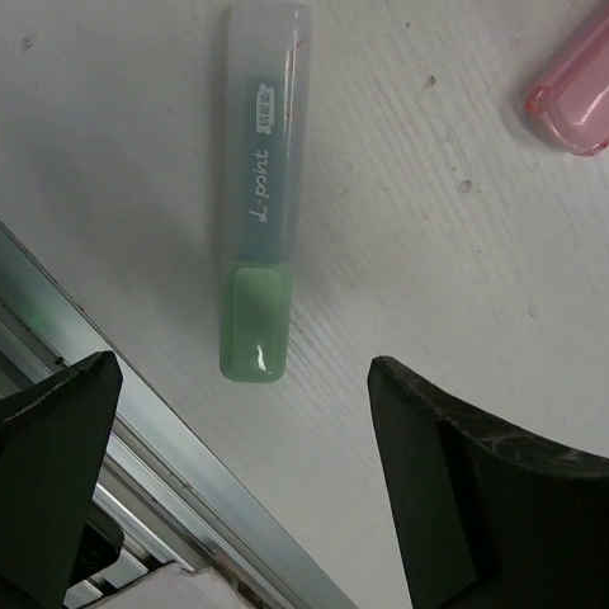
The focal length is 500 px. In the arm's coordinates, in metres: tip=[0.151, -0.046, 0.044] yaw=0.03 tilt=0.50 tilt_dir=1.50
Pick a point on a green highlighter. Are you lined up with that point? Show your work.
Green highlighter: at (270, 31)
Spot straight below the gripper: (240, 336)
Offset right in the image ≈ 0.010 m
Offset up in the image ≈ 0.092 m
Image right, in the arm's axes = (cos(yaw), sin(yaw)) = (cos(0.03), sin(0.03)) = (1.000, 0.030)
Image up, in the arm's axes = (-sin(yaw), cos(yaw)) = (-0.030, 1.000)
Move = offset right · image right + offset up · image up = 0.010 · (1.000, 0.030) + 0.092 · (-0.030, 1.000) = (0.007, 0.092) m
New position = tip + move = (0.151, -0.046) + (0.007, 0.092) = (0.158, 0.046) m
Length of the move = √(0.007² + 0.092²) = 0.092 m
Lined up (within 0.02 m)? 0.092 ≥ 0.02, so no
